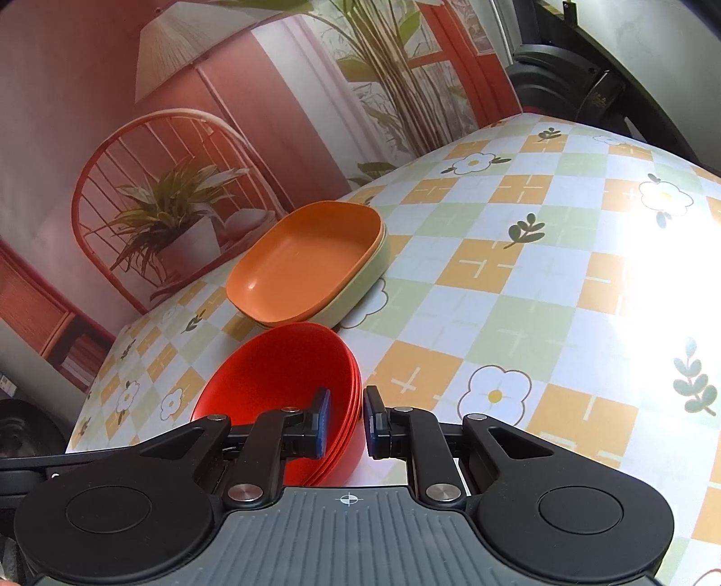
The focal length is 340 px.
Question: How far off is the surface at column 399, row 39 from whoever took this picture? Give it in centimetres. Just the number.
Answer: 44

Question: Camera distance of the surface at column 346, row 90? Give it in centimetres. Just the number.
Answer: 50

Question: the depth at the surface at column 160, row 73? Give it in centimetres. Just the number.
Answer: 40

Question: What distance separates the surface at column 566, row 414 from the camera? Give it in centimetres. Just the number.
Answer: 14

Question: What distance separates the surface at column 137, row 501 from the camera? Give it in centimetres. Just the number.
Answer: 5

